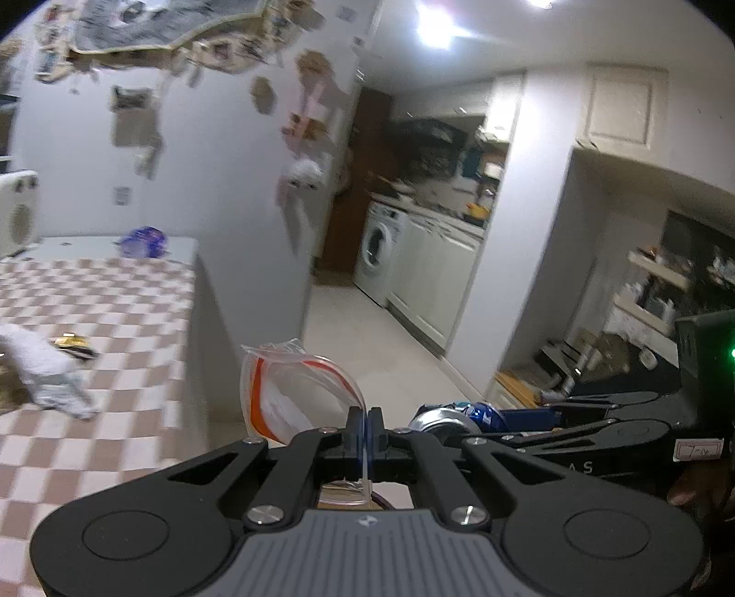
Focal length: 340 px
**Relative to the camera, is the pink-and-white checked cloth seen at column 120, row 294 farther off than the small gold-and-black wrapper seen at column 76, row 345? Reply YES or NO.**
YES

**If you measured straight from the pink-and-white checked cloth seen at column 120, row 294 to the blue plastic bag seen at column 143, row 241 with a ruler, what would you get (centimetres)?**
~23.5 centimetres

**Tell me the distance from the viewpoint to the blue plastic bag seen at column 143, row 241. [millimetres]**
~678 millimetres

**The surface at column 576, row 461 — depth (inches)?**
~4.7 inches

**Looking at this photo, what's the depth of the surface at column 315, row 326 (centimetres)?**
~236.6 centimetres

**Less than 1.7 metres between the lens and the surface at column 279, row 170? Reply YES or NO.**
YES

